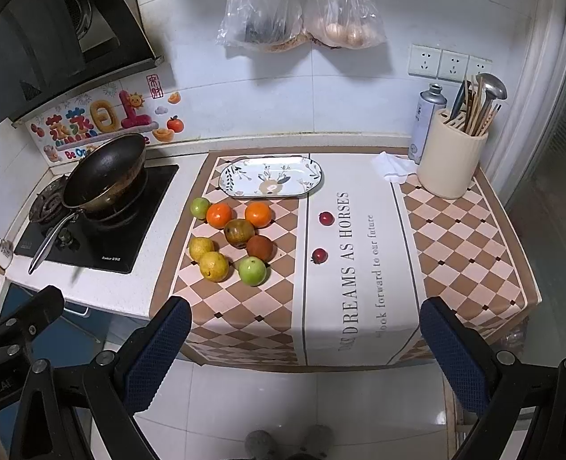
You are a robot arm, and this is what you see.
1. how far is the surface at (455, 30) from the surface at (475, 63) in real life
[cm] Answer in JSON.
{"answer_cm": 11.9}
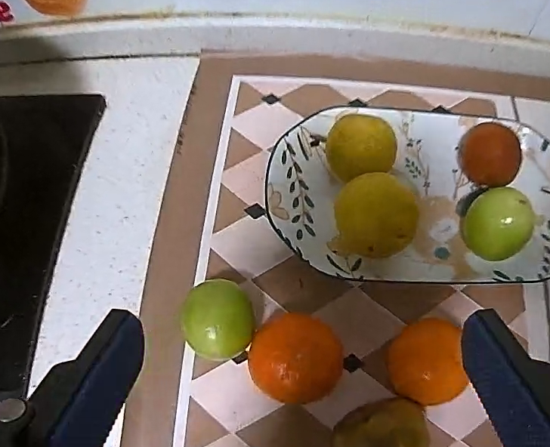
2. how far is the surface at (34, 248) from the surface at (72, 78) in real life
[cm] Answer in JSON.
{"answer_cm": 20.2}
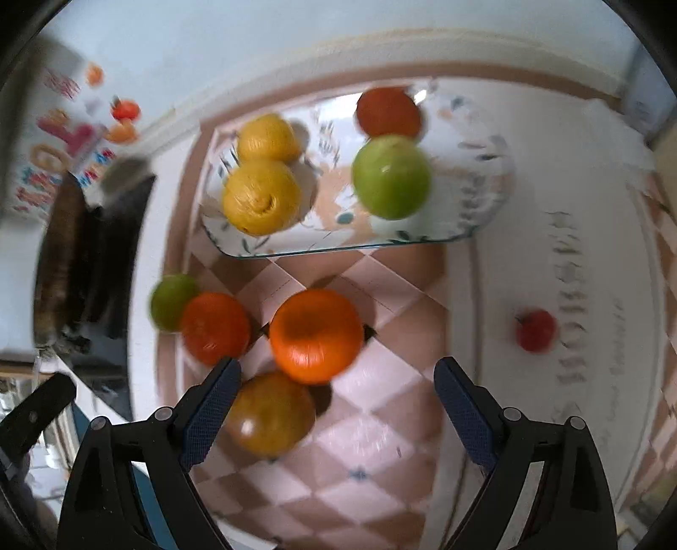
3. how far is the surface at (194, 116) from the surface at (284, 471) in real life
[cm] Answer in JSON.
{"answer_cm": 46.4}
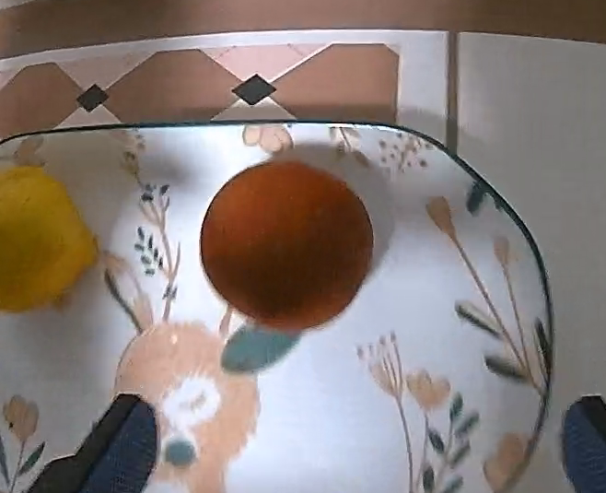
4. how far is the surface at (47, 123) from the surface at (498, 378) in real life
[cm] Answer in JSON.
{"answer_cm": 23.1}
